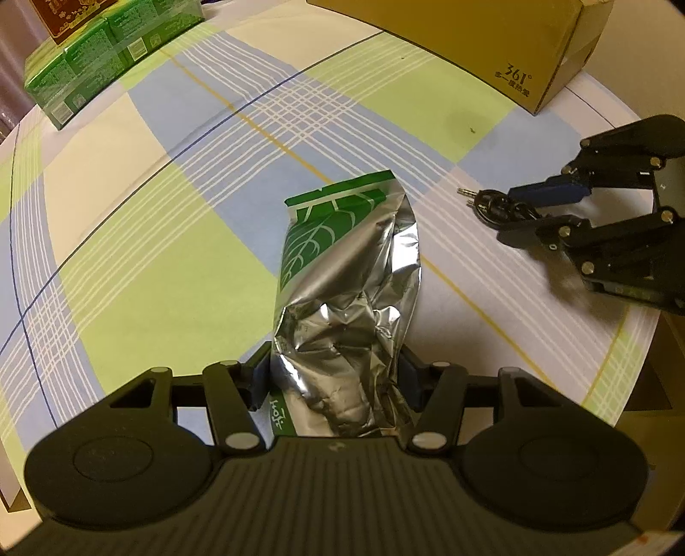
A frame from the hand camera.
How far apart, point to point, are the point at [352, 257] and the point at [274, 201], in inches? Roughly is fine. It comes to 4 inches.
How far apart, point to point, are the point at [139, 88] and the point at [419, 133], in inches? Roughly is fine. It comes to 12 inches.
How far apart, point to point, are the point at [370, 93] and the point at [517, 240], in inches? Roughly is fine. It comes to 7 inches.
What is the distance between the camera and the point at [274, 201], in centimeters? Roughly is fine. 21 centimeters from the camera.
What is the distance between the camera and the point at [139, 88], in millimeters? That's 273 millimeters.
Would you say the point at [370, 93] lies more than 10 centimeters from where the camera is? yes
